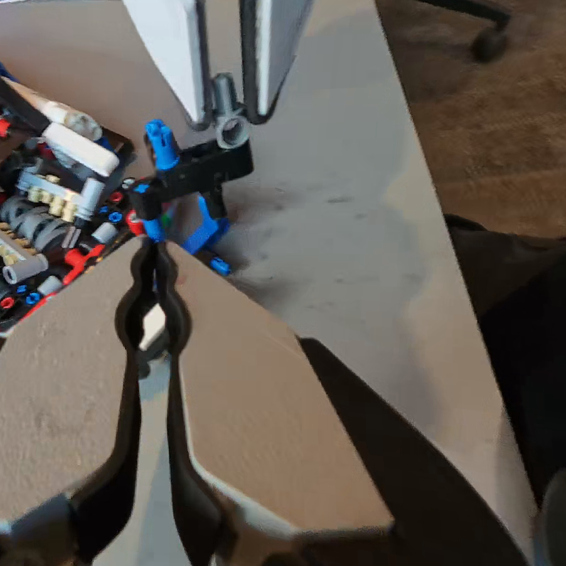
What is the distance between the camera and the spot at (391, 32)?
About 1380 millimetres
How far into the scene is the spot at (70, 495), counting from the camera?
About 62 millimetres
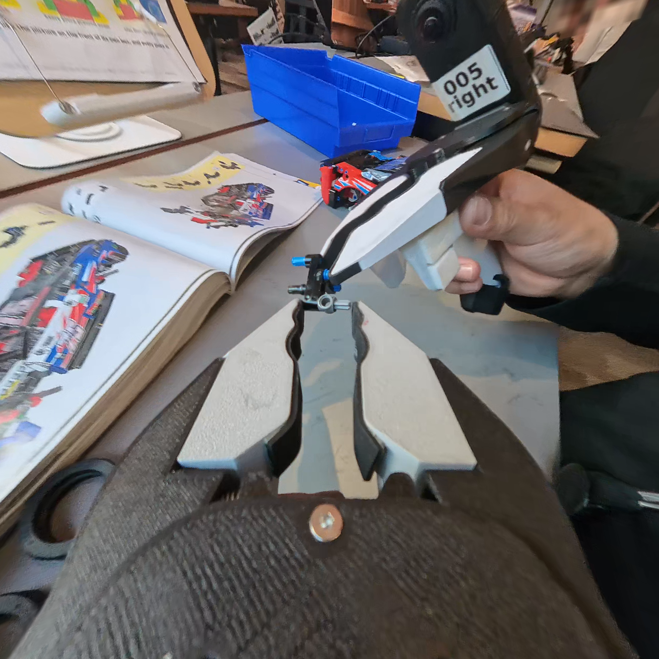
What is the distance between the camera and the spot at (608, 264)?
About 185 millimetres
How far into the scene is the spot at (307, 566), counting from the camera?
About 45 millimetres
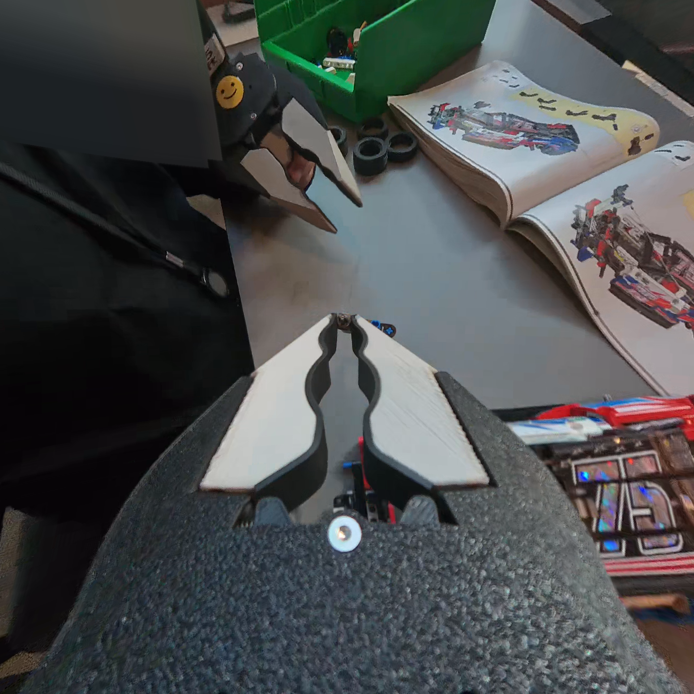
What is the distance between the camera and the spot at (446, 387)?
About 91 millimetres
How far into the scene is the spot at (187, 316), counting from the camera?
About 265 millimetres
